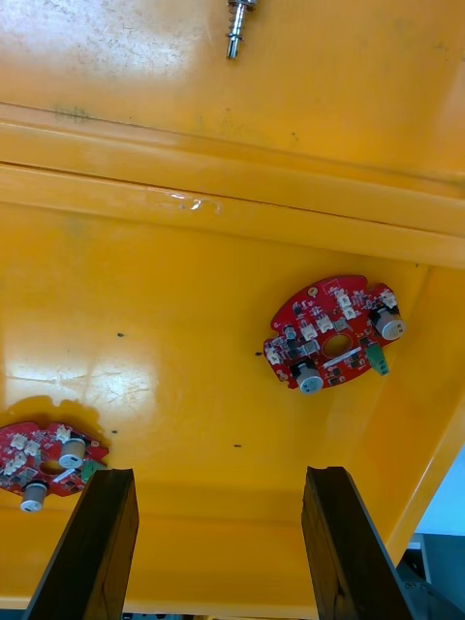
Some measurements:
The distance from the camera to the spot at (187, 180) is 154 millimeters.
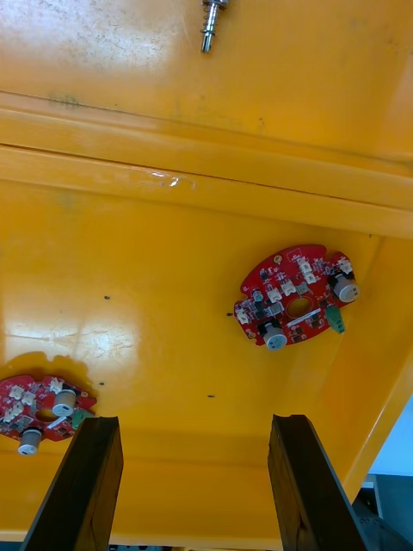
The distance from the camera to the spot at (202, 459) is 335 millimeters.
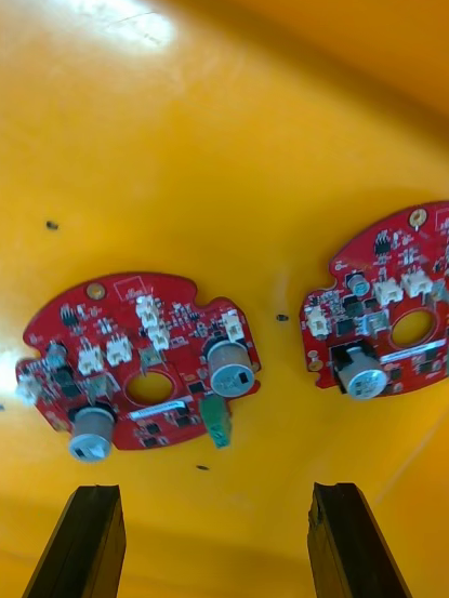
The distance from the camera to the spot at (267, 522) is 225 millimeters.
